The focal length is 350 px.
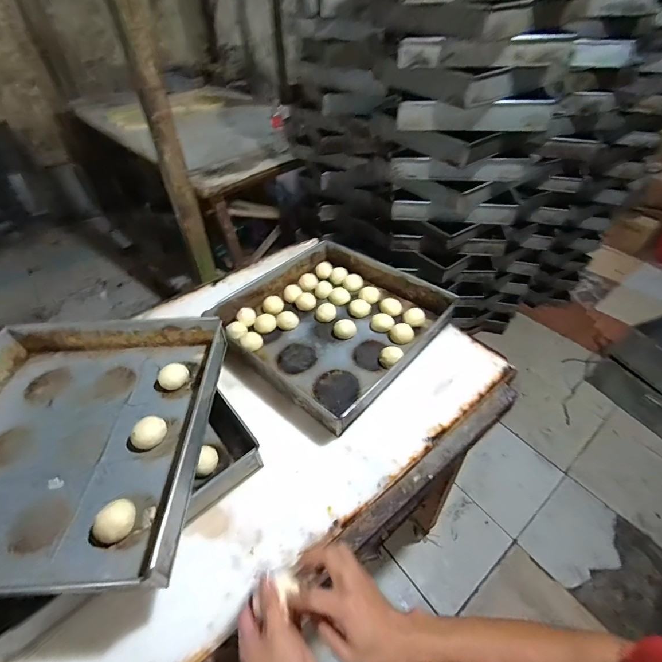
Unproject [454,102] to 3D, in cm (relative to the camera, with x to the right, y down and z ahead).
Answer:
(31.5, -58.4, 89.4)

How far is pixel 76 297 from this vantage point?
88.68 inches

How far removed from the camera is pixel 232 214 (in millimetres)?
1778

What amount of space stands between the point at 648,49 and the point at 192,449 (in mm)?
1861

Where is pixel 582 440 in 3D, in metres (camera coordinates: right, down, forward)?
(1.105, 0.480, 1.541)

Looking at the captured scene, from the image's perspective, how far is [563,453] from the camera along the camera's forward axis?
149.7 centimetres

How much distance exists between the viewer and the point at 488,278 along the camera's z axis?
129.5 cm

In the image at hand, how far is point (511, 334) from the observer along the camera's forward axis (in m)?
1.872

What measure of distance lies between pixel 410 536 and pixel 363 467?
90.0cm

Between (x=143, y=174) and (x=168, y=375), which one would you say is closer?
(x=168, y=375)

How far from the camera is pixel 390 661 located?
34.9 cm

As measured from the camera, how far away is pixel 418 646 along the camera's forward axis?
1.191ft

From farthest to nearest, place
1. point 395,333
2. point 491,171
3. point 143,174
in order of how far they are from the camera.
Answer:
point 143,174
point 491,171
point 395,333

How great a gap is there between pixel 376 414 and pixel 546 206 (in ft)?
4.293

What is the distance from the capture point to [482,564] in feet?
4.089

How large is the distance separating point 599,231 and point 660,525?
1381 mm

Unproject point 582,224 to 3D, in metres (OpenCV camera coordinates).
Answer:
(1.234, -0.526, 1.722)

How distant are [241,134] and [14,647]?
2.636 meters

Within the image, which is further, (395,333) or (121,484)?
(395,333)

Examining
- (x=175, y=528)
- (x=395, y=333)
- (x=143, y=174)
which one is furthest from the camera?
(x=143, y=174)

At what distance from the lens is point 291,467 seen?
59.8 centimetres

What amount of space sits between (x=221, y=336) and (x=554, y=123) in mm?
1409

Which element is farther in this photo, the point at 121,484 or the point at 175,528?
the point at 121,484
